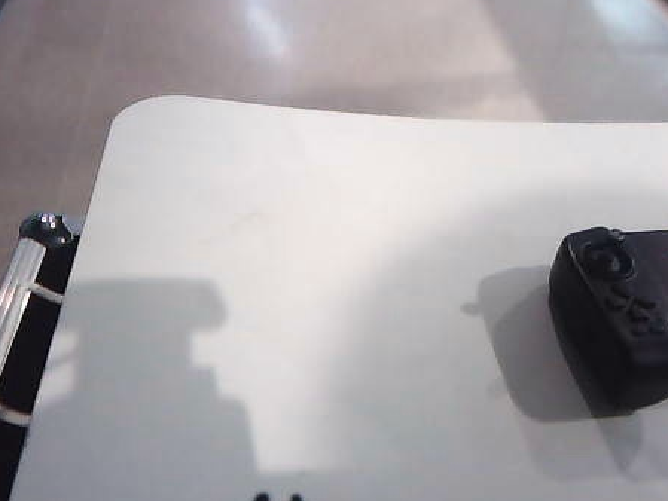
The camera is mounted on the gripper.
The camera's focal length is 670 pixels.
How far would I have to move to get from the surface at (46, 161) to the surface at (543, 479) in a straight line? 5.3 ft.
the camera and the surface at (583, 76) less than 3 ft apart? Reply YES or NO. NO.
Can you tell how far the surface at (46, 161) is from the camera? 5.6 ft.
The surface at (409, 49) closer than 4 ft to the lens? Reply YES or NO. NO.
